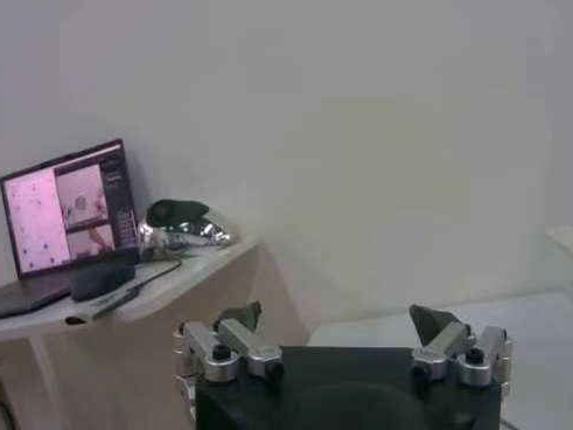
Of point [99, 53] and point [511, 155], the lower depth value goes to point [511, 155].
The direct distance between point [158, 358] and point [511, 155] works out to 883 millimetres.
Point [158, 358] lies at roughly 949 millimetres from the camera.
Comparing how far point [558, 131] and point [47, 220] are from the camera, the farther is point [47, 220].
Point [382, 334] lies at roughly 658 millimetres from the camera.
